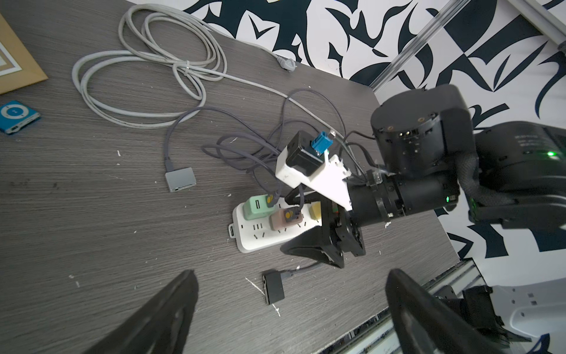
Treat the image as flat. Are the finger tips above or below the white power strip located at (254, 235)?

Below

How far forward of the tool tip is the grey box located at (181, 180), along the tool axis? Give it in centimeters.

21.5

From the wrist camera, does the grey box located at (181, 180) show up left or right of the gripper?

left

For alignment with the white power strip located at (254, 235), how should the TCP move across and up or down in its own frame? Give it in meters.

left: 0.053 and down: 0.139

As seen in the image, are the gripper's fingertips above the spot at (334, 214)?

No

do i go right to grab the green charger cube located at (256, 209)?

No

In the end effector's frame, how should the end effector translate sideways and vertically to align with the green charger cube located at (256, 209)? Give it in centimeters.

left: 4.7 and down: 9.3

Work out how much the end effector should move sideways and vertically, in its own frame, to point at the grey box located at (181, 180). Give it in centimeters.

left: 17.2 and down: 6.8

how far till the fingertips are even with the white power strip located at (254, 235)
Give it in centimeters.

17.4

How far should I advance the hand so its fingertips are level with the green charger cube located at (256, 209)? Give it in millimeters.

175

